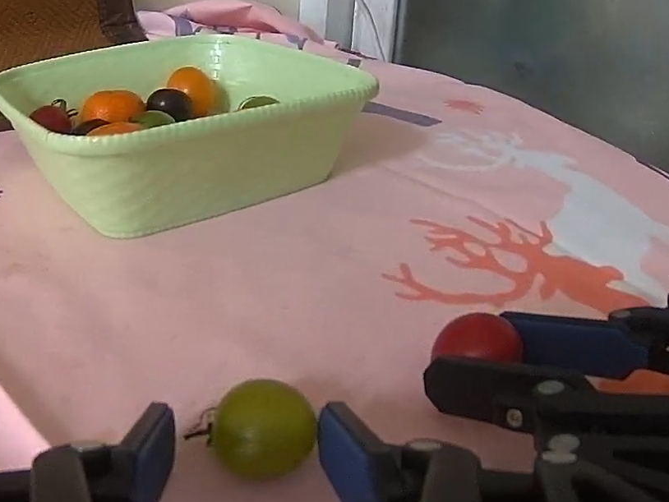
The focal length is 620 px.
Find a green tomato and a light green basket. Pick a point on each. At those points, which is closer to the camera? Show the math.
Green tomato: pixel (264, 427), depth ≈ 14.6 cm
Light green basket: pixel (192, 171), depth ≈ 25.0 cm
Depths: 14.6 < 25.0
Closer: green tomato
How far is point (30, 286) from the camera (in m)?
0.230
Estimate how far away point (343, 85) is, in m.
0.310
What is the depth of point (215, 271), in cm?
24.4
